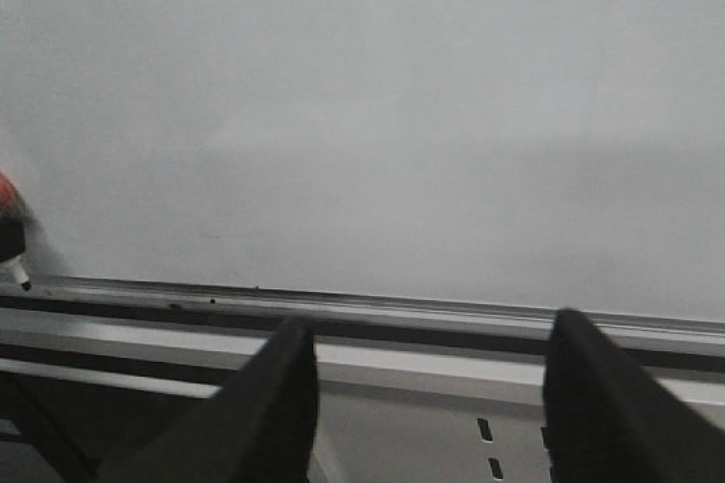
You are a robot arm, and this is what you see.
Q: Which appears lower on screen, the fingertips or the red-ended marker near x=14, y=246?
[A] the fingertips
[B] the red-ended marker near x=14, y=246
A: [A]
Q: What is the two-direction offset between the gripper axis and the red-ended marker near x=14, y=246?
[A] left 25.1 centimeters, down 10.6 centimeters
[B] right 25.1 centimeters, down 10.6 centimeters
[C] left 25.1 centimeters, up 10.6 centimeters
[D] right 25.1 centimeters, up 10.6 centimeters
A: [A]
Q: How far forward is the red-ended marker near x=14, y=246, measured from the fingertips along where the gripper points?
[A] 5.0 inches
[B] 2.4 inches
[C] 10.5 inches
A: [C]
